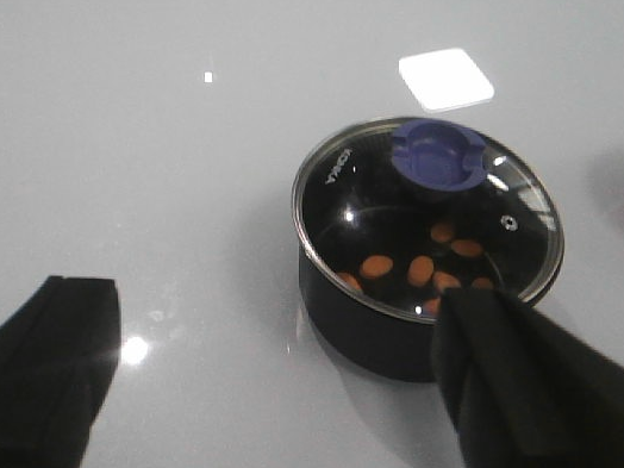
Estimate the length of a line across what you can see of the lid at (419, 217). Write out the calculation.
Physical size ≈ 17.0 cm
Opposite edges: (302, 241), (546, 193)
Size in the image = sqrt((546 - 302)^2 + (241 - 193)^2) = 249 px
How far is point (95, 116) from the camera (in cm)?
58.2
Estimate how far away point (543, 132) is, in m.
0.57
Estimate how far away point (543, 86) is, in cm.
62.2
